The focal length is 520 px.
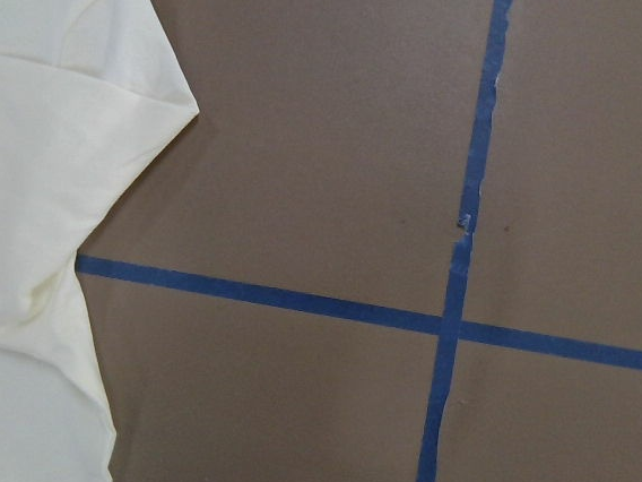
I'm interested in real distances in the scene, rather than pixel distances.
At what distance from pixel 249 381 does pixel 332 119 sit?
0.494 feet

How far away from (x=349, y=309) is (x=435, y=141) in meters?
0.103

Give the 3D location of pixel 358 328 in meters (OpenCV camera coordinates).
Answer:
(0.020, 0.047, 0.283)

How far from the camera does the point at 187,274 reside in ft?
0.937

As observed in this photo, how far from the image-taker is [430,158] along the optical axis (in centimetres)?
28.6

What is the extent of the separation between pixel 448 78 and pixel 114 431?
26.4 centimetres

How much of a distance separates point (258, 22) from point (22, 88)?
139 mm

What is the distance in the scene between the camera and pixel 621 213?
0.283 metres

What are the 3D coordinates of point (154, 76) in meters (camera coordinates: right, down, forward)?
(-0.093, -0.092, 0.288)

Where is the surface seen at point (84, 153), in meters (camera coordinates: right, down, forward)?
(-0.130, -0.048, 0.283)

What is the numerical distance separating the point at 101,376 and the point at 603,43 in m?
0.328

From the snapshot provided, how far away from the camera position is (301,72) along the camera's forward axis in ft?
0.951

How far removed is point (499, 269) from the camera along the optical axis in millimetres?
283

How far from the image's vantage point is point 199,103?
290 mm

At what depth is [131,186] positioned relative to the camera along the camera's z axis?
28.8cm

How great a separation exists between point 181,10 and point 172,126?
69 mm

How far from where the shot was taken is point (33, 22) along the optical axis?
0.960ft

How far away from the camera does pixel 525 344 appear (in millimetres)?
282
